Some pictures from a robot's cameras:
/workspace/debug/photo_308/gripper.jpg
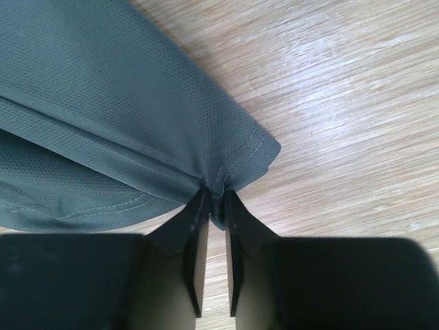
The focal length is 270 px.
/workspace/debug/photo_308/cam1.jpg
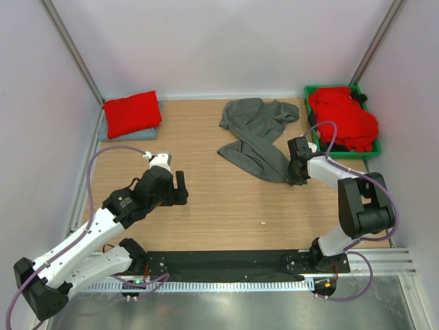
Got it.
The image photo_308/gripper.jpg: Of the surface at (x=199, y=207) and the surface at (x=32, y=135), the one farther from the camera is the surface at (x=32, y=135).
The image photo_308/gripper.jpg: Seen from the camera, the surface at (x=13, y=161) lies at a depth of 134 millimeters.
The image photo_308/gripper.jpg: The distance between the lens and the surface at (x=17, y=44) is 119 millimeters.
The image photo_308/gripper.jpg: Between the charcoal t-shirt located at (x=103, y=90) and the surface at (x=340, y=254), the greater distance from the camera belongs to the charcoal t-shirt located at (x=103, y=90).
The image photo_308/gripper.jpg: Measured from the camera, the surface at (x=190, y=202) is 122 millimeters away.
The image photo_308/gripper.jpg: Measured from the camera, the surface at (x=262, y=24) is 114 millimeters away.
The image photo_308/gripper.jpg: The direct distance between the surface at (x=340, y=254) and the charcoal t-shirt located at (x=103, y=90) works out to 124 millimeters.
